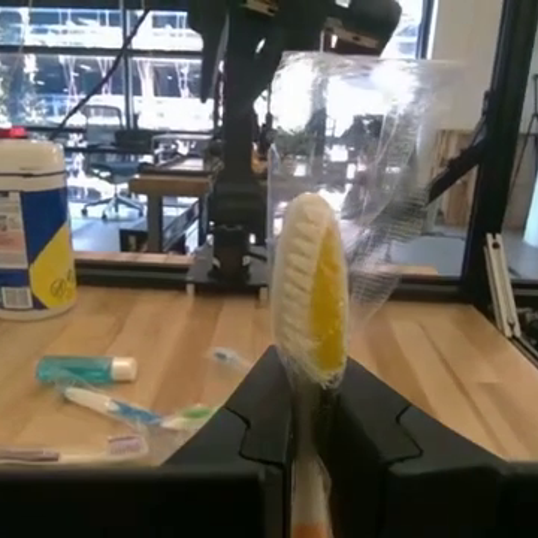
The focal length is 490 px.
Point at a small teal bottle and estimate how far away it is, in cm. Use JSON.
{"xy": [63, 368], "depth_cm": 46.0}
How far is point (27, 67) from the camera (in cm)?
434.6
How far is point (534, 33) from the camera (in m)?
0.60
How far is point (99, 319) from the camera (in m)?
0.61
